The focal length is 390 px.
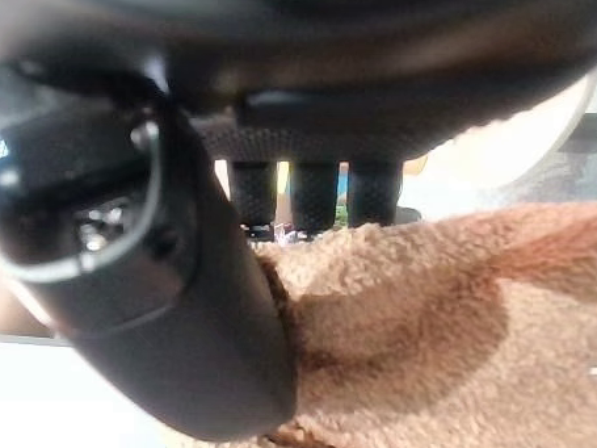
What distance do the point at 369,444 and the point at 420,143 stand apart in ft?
0.215

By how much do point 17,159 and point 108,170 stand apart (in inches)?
0.48

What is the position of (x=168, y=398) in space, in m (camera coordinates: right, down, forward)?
(-0.023, 0.031, 0.068)

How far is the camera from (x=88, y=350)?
59 mm

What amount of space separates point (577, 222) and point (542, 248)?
0.010 m

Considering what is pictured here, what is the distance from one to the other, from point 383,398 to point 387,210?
2.34 inches

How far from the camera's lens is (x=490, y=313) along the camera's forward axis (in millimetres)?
86

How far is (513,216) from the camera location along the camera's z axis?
9.0 centimetres

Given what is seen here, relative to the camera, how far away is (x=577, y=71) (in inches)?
2.33

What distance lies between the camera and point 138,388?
65 mm

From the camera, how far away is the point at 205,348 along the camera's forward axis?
6.3 centimetres

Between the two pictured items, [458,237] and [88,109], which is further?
[458,237]

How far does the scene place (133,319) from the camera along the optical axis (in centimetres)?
5.5

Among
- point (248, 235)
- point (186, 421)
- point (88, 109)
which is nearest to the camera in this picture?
point (88, 109)

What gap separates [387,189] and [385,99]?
0.063 m

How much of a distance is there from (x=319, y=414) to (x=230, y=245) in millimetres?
49

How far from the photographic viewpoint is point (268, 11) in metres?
0.048

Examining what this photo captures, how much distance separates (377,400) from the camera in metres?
0.086

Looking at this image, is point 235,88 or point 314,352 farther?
point 314,352

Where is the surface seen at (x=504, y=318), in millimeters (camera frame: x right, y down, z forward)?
(44, 21, 86)

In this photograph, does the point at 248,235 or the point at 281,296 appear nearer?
the point at 281,296

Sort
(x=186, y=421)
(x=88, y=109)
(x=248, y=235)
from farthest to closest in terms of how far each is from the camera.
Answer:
(x=248, y=235) > (x=186, y=421) > (x=88, y=109)

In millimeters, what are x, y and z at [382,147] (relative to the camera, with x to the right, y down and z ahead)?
(15, -14, 75)
